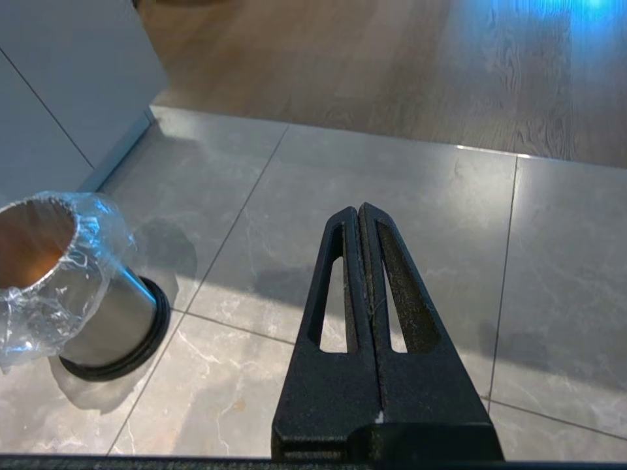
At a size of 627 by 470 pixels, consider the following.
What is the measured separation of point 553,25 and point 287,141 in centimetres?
94.0

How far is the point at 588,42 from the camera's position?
1219mm

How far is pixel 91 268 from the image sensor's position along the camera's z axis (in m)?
0.639

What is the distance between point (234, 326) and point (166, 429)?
213 mm

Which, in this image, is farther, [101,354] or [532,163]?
[532,163]

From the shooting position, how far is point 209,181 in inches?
42.41

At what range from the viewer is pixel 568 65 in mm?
1171

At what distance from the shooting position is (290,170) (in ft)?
3.484

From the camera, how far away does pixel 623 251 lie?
0.813 m

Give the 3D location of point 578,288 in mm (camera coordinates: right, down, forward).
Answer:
(505, 103, 780)

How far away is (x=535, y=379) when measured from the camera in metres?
0.695

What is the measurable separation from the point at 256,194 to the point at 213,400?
0.483 m

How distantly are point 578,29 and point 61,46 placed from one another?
4.651 feet

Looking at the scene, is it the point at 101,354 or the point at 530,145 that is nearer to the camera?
the point at 101,354

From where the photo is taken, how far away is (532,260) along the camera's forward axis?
0.827m

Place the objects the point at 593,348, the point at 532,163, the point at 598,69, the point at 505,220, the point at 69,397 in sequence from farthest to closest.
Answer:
the point at 598,69, the point at 532,163, the point at 505,220, the point at 69,397, the point at 593,348

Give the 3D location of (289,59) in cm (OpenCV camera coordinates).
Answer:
(-7.8, -56.8, 135.8)

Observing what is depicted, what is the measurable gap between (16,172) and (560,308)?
1082mm

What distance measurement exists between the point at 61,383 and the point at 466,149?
1021 millimetres

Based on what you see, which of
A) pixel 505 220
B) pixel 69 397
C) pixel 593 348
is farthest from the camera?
pixel 505 220

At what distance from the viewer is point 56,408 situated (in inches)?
30.93

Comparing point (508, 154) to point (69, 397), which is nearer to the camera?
point (69, 397)

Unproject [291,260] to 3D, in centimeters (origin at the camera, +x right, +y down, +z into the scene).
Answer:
(-4.6, 5.5, 90.5)
